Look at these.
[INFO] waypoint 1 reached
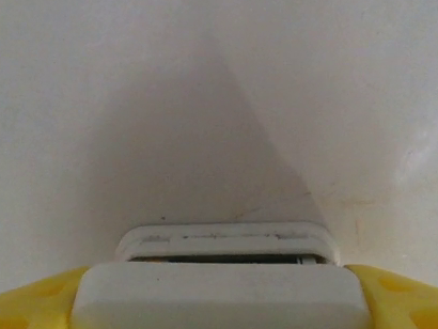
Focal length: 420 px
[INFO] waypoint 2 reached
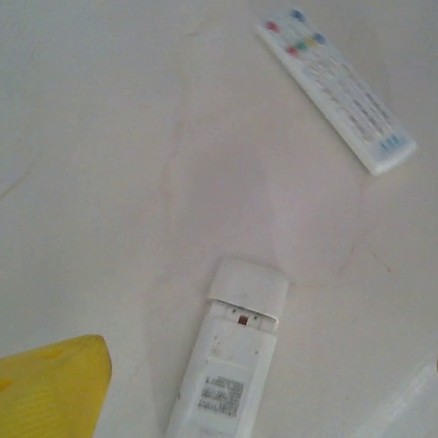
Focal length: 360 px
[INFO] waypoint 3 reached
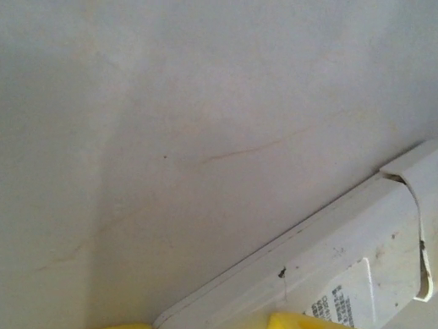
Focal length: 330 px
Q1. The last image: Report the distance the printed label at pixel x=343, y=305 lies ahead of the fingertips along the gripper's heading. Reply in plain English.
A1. The printed label at pixel x=343, y=305 is 0.006 m ahead.

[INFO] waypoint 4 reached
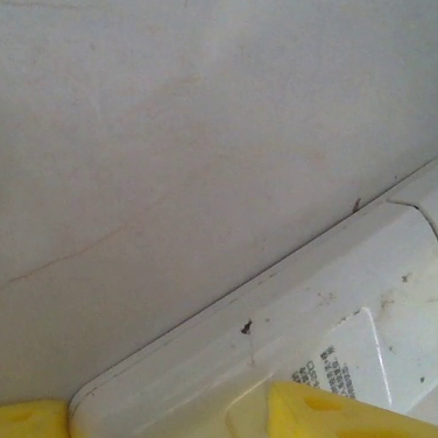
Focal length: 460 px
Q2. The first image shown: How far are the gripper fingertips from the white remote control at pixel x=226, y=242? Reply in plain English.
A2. I'd put it at 0.010 m.

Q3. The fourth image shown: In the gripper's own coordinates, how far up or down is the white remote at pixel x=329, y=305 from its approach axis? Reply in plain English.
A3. The white remote at pixel x=329, y=305 is 0.018 m up.

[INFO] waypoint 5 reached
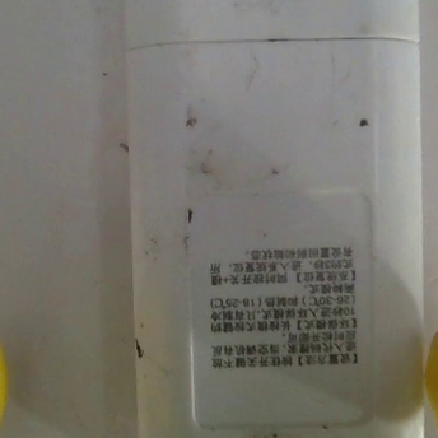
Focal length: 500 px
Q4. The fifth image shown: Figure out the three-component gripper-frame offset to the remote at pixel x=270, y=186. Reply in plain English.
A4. 0.009 m right, 0.033 m up and 0.007 m forward to get there.

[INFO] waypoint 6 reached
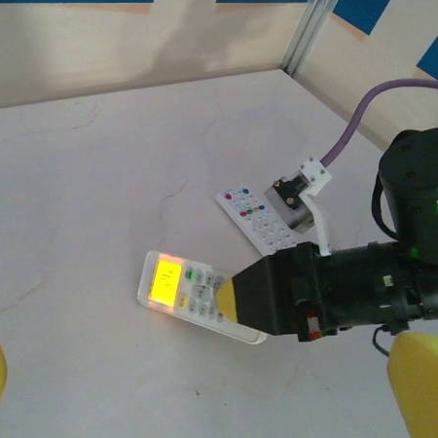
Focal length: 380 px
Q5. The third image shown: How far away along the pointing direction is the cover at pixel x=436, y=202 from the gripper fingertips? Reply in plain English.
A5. 0.034 m.

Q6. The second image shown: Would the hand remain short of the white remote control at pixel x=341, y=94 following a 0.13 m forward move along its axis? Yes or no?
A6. Yes

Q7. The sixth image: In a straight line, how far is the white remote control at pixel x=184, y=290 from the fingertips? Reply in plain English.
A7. Around 0.257 m to the white remote control at pixel x=184, y=290.

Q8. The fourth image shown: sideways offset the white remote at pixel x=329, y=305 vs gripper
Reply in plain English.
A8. Just about 0.034 m right.

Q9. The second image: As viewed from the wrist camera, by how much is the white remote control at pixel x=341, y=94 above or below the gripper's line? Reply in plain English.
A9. Nudge it 0.035 m up.

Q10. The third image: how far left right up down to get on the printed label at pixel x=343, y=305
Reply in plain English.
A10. Just 0.038 m right and 0.002 m up.

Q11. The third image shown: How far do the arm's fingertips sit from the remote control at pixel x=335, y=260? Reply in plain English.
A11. 0.039 m.

